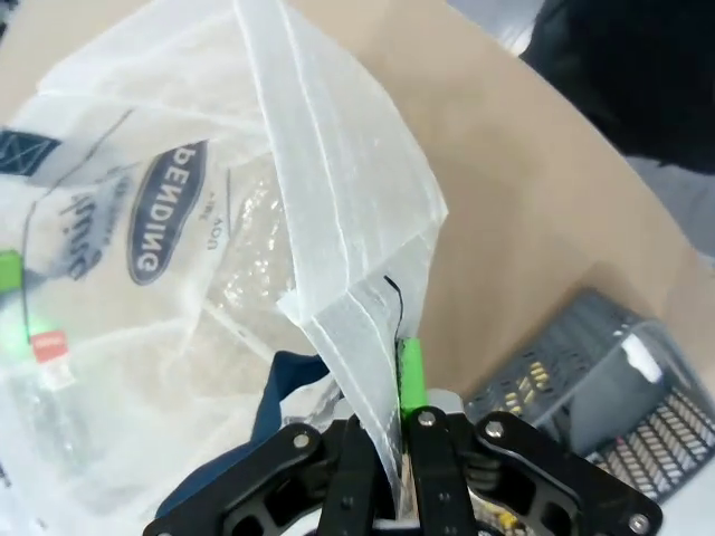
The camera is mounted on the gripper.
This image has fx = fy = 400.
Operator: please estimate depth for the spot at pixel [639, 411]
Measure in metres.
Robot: about 0.411 m
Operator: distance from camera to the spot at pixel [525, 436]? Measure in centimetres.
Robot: about 9.2 cm
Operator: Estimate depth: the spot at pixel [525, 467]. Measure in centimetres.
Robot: about 8.3 cm
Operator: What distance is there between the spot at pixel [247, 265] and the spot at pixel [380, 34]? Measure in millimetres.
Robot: about 259 mm
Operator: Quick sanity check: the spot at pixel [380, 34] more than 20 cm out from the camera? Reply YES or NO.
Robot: YES
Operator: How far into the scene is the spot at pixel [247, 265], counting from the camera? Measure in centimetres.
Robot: about 37.6 cm
